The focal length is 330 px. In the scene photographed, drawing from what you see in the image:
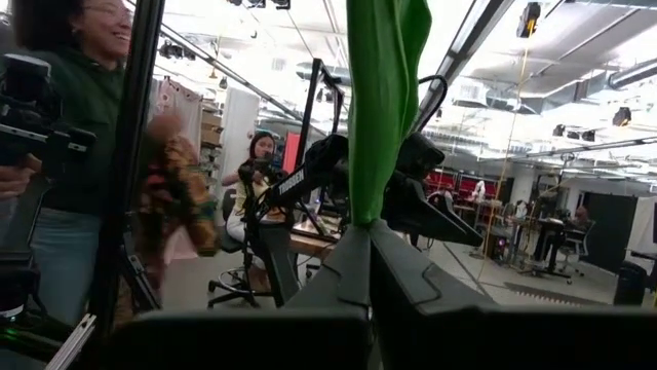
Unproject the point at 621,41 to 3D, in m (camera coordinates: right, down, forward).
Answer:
(2.784, -1.331, 3.113)

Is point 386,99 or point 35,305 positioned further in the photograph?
point 35,305

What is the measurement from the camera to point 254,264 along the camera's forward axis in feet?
8.696

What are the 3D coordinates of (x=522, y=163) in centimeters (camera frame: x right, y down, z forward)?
(287.8, -28.0, 487.0)

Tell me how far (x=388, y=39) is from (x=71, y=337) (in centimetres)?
70.2

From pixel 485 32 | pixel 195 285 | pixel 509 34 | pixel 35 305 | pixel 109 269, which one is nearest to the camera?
pixel 109 269

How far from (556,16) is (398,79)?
384.5 centimetres

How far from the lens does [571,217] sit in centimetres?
484.0

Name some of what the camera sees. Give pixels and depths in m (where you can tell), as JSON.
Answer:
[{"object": "stem", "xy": [361, 210], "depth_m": 0.106}, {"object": "person", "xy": [72, 122]}]

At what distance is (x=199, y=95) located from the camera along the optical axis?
3.417m

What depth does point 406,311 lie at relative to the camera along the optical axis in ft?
0.208

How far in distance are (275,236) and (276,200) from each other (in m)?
0.075

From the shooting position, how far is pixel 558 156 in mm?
4781

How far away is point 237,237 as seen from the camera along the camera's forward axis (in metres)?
2.300

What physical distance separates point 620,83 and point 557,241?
7.744 feet

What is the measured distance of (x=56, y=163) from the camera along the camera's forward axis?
1.830 feet

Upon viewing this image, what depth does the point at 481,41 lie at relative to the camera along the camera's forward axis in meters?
2.316

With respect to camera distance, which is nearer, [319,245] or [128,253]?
[128,253]
